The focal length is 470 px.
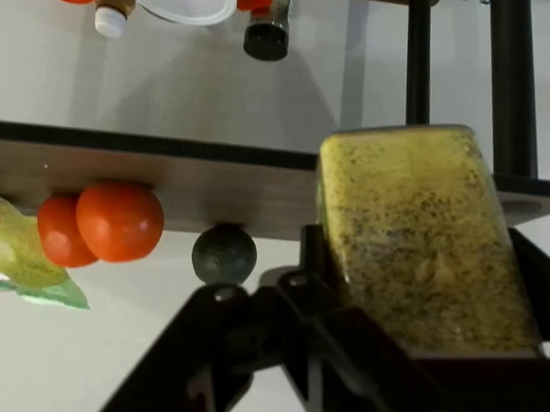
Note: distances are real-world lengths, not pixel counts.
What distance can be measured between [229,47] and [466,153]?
64.9cm

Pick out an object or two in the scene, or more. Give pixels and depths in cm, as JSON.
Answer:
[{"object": "dark round fruit", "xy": [224, 255], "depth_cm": 47.4}]

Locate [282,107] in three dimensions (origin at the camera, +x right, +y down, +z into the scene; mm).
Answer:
(13, -152, 731)

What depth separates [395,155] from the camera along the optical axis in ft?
0.493

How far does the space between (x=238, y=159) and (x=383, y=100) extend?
51.9 cm

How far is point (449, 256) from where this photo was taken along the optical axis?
13.3 centimetres

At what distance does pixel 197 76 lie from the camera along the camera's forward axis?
28.74 inches

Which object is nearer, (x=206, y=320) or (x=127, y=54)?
(x=206, y=320)

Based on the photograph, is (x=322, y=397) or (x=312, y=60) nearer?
(x=322, y=397)

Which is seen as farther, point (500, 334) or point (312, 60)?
point (312, 60)

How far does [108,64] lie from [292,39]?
0.918ft

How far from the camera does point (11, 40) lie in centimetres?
72.3

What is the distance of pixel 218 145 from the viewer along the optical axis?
0.285 metres

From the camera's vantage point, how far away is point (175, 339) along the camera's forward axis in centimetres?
10.1

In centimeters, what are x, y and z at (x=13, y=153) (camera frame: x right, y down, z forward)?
(-15.8, -3.2, 30.5)

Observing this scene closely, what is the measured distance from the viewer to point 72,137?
11.12 inches

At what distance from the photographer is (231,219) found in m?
0.467

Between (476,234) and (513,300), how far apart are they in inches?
0.86
